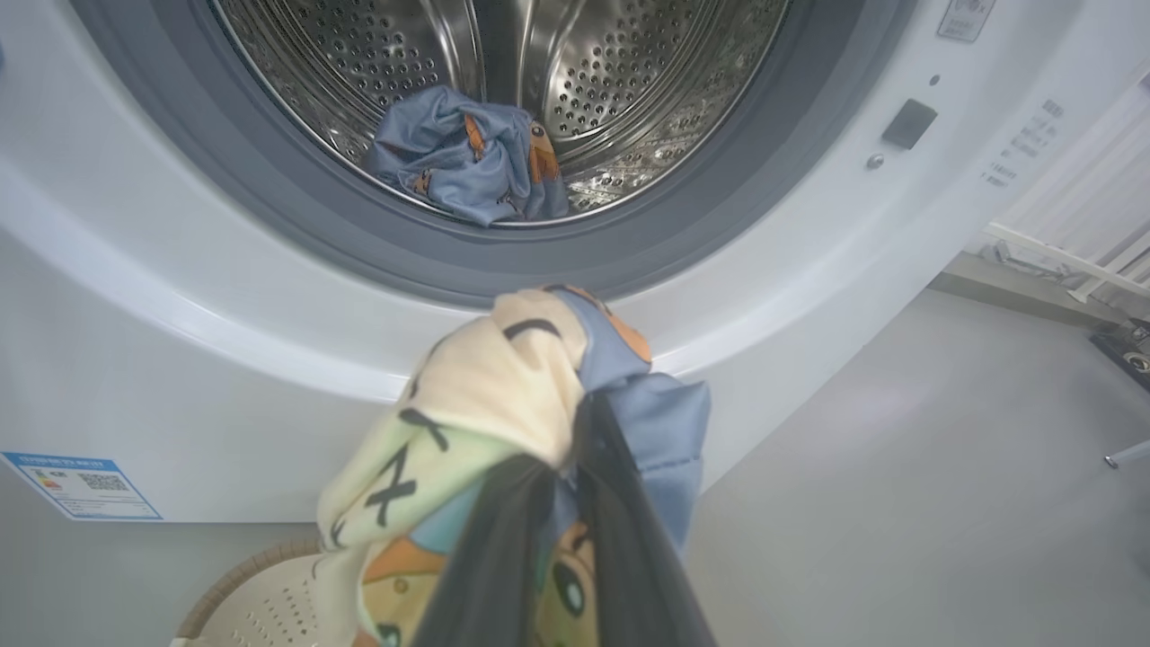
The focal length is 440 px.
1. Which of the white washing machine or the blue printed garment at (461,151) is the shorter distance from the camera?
white washing machine
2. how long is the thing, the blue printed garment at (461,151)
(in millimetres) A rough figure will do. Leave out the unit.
139
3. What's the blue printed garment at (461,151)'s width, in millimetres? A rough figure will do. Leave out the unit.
78
